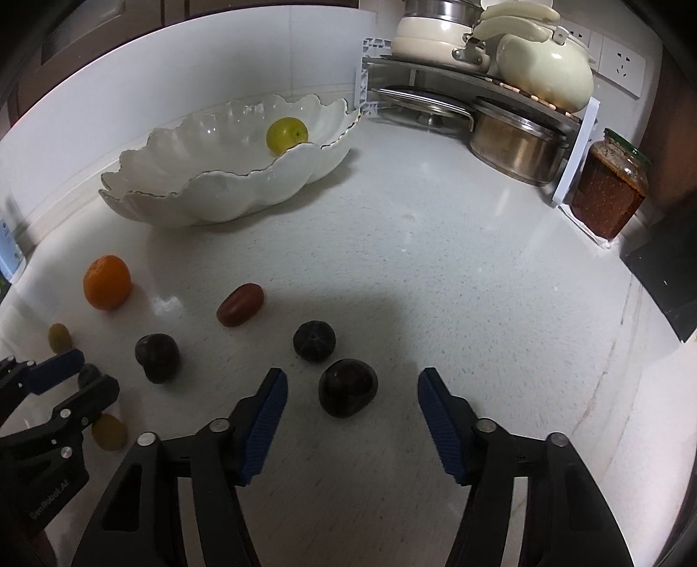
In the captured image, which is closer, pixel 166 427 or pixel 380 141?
pixel 166 427

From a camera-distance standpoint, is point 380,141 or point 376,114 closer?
point 380,141

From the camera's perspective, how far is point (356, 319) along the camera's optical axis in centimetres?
15.7

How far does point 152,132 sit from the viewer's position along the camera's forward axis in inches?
8.89

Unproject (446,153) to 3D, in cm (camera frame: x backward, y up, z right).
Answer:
(-33.4, 21.4, 13.7)

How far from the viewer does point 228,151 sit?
289mm

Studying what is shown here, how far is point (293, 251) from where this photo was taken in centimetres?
19.0

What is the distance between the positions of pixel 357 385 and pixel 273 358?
0.177 feet

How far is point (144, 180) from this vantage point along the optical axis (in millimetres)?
217

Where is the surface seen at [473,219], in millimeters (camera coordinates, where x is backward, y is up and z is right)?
(-230, 77, 115)

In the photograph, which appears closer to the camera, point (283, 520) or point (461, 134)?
point (283, 520)

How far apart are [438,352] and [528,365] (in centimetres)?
6.4

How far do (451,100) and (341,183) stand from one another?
0.40 m

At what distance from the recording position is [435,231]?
21.2cm

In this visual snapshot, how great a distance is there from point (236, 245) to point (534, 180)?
0.40 metres

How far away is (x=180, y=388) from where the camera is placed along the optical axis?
0.404 feet

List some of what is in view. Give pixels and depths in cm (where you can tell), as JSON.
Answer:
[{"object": "dark plum", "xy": [347, 387], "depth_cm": 11.0}, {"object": "metal rack", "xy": [484, 83]}, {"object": "cream kettle", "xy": [545, 66]}]

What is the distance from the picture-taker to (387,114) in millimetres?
452
